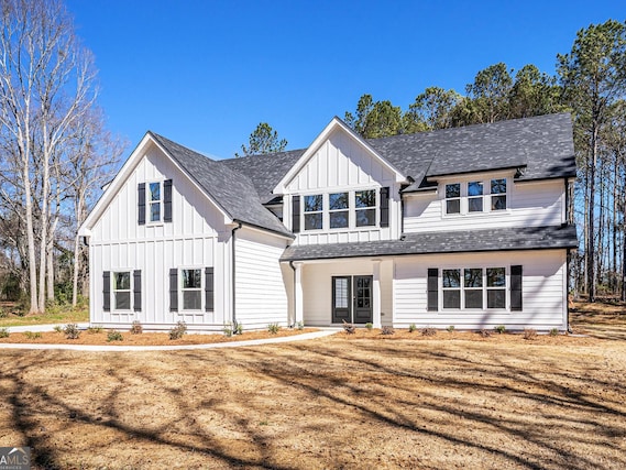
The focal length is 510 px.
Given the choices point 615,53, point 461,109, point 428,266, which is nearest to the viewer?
point 428,266

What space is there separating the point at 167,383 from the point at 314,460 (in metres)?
4.95

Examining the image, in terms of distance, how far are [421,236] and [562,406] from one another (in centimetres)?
1124

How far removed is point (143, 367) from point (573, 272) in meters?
38.3

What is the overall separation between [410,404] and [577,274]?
126ft

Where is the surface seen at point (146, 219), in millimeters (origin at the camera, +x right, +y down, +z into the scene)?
(-6199, -575, 19134)

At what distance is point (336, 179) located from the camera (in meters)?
19.9

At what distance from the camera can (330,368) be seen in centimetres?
1090

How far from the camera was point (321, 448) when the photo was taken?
593cm

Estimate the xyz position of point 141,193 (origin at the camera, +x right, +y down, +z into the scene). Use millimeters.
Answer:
(-6467, -1576, 19321)

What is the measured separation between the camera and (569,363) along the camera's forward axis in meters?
11.1

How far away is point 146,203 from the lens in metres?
19.2

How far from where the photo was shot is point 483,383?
9355 millimetres

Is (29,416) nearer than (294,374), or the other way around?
(29,416)

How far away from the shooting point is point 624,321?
21920mm

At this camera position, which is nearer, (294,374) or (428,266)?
(294,374)

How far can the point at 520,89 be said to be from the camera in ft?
112

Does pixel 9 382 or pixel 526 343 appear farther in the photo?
pixel 526 343

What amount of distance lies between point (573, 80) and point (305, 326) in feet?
76.3

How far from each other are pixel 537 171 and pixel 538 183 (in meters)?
0.57

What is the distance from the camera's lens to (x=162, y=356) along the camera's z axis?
12.5 metres

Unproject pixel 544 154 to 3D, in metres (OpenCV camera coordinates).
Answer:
(8.39, -2.92, 18.63)

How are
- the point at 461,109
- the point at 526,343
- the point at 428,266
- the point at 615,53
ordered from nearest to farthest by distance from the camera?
the point at 526,343 → the point at 428,266 → the point at 615,53 → the point at 461,109
